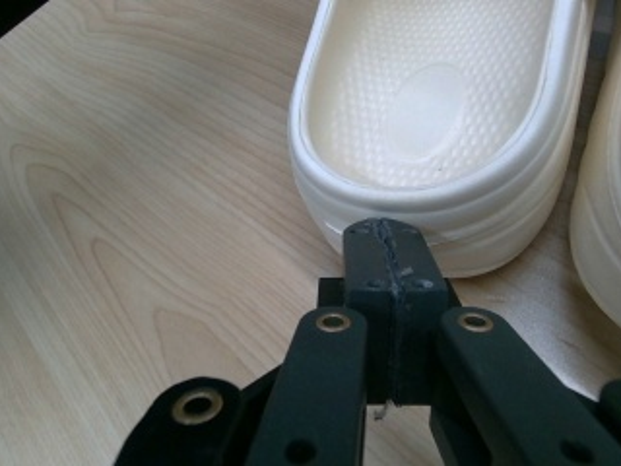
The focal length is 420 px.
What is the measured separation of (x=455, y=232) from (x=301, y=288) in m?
0.070

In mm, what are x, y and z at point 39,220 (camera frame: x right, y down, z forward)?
(-140, -7, 230)

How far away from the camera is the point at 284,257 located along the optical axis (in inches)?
6.67

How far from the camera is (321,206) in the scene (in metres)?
0.129

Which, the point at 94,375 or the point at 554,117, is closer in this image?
the point at 554,117

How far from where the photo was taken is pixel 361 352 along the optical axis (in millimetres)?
65

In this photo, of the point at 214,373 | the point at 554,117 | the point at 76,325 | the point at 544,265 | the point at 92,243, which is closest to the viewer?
the point at 554,117

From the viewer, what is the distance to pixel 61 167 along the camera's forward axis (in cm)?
24.7

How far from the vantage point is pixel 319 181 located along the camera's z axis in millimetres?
119

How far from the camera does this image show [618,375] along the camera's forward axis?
0.370 ft

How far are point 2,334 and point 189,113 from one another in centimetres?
13.6

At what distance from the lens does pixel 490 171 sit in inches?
3.56

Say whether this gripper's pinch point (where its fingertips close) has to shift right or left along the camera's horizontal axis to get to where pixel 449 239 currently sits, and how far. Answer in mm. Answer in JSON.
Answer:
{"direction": "right", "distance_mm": 19}

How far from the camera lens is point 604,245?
0.350 feet

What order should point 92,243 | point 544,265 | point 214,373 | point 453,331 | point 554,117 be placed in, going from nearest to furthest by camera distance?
point 453,331, point 554,117, point 544,265, point 214,373, point 92,243

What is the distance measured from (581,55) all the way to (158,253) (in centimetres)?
17.2

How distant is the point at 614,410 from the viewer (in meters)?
0.052

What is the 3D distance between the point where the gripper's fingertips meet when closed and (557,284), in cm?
6.5

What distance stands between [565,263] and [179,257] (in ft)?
0.493

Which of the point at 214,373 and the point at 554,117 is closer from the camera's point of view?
the point at 554,117

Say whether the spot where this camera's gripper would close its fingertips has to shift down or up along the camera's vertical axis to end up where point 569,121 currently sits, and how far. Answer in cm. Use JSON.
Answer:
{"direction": "up", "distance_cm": 3.5}

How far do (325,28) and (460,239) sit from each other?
0.093 metres

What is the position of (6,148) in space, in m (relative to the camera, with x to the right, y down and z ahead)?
(-0.187, -0.052, 0.275)

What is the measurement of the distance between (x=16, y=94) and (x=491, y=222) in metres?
0.332

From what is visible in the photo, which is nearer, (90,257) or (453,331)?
(453,331)

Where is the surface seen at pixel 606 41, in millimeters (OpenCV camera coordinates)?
(123, -80, 165)

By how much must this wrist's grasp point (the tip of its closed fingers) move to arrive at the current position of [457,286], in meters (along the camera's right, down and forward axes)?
(0.029, 0.011, 0.021)
